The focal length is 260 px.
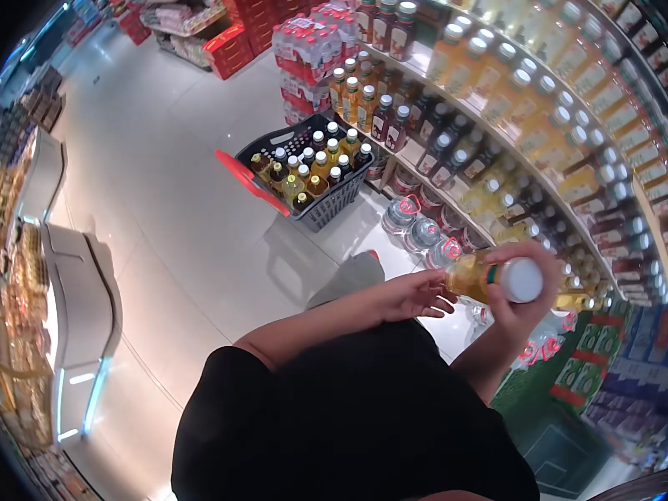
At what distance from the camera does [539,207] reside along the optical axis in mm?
695

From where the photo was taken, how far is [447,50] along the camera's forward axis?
17.94 inches

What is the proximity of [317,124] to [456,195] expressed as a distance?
2.305ft

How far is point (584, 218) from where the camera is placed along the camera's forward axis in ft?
1.624

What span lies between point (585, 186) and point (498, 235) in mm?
523

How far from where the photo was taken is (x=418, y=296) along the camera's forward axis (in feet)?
1.212

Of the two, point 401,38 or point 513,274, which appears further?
point 401,38

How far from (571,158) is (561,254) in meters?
0.447

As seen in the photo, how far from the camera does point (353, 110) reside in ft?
3.024

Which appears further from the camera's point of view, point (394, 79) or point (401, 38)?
point (394, 79)

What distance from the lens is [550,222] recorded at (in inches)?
27.25

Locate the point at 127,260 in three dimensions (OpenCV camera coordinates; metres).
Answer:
(-1.423, 0.062, 1.335)

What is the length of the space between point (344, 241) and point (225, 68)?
5.770ft

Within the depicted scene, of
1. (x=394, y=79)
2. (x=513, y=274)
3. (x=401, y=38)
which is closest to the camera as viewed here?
(x=513, y=274)

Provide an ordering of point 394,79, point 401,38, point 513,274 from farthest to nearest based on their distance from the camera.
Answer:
point 394,79 > point 401,38 > point 513,274

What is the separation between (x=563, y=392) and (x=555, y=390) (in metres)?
0.075

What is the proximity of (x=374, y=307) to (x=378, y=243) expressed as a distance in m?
1.144

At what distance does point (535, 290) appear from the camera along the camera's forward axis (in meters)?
0.168

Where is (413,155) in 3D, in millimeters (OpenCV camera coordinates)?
(326, -401, 986)

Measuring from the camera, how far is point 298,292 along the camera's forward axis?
1.398m

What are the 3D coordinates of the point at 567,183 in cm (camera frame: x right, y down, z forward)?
(64.6, -19.3, 47.6)

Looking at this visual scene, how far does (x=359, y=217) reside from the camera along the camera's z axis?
58.64 inches
